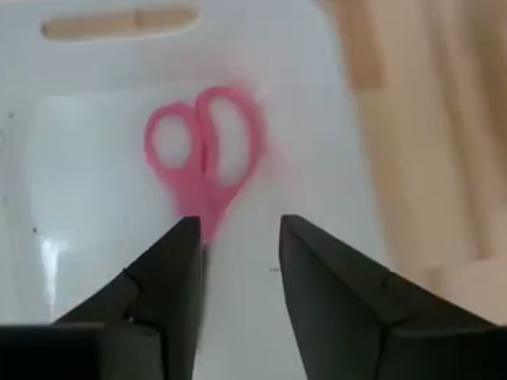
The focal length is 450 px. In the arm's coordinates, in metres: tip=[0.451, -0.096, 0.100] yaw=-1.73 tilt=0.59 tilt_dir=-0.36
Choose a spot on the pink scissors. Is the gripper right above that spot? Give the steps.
Pink scissors: at (205, 196)
Spot straight below the gripper: (199, 251)
Gap right in the image ≈ 0.002 m
Gap up in the image ≈ 0.025 m
Image right, in the arm's axes = (cos(yaw), sin(yaw)) = (cos(-1.73), sin(-1.73)) = (-0.159, -0.987)
Image up, in the arm's axes = (-sin(yaw), cos(yaw)) = (0.987, -0.159)
Move = gap right * image right + gap up * image up = 0.002 * (-0.159, -0.987) + 0.025 * (0.987, -0.159) = (0.024, -0.006) m
Target = tip + move = (0.451, -0.096) + (0.024, -0.006) = (0.475, -0.102) m
Length of the move = sqrt(0.024^2 + (-0.006)^2) = 0.025 m
Lined up (within 0.02 m)? 0.025 >= 0.02, so no
